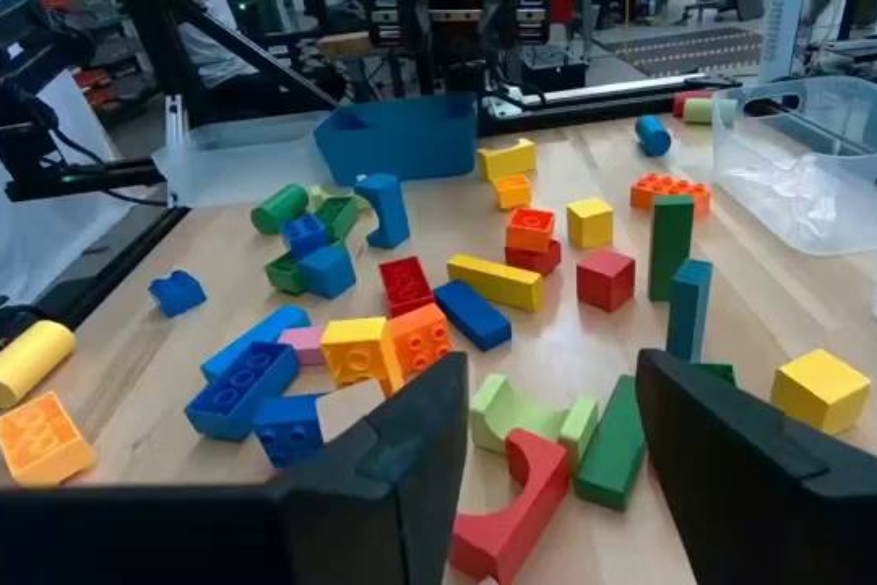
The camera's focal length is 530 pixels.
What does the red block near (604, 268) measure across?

4.0 centimetres.

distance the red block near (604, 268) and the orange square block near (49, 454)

34.5 centimetres.

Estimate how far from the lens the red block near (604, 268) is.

36.2 centimetres.

